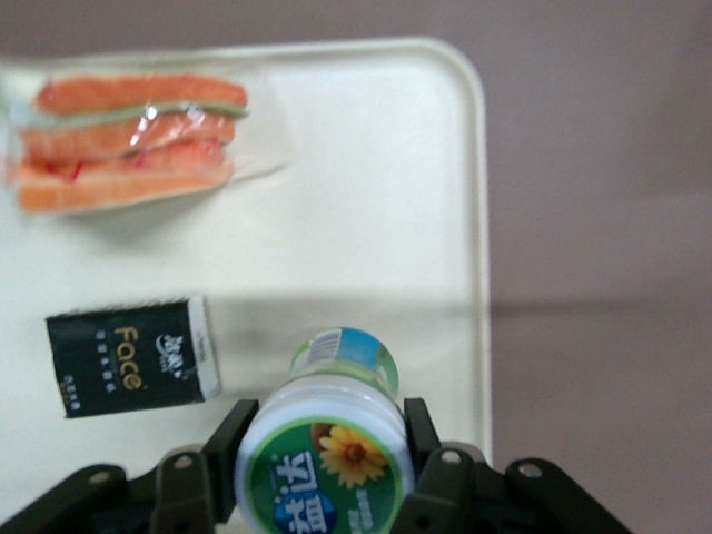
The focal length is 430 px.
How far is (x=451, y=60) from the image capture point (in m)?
0.23

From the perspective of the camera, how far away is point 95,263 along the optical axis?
0.23m

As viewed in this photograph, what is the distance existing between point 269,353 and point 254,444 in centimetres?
12.3

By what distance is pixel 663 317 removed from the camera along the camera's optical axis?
9.63 inches

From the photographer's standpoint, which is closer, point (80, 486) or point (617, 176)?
point (80, 486)

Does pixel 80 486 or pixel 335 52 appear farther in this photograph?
pixel 335 52

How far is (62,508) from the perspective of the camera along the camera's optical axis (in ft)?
0.29

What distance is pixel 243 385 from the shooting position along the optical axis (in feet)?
0.80

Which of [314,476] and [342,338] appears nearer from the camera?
[314,476]

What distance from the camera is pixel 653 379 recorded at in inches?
9.79

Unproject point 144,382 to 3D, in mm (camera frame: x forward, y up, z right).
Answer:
(217, -58, -111)

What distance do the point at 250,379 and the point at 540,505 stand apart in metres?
0.18

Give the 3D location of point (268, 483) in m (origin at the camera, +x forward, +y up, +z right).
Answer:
(0.121, -0.061, -0.026)

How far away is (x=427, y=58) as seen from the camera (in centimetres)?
22.6

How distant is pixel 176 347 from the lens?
0.22 meters

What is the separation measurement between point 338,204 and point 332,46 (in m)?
0.08

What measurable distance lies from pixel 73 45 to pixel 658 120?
31.6cm

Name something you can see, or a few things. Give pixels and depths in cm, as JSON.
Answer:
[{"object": "green gum", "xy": [329, 445], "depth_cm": 12.0}]
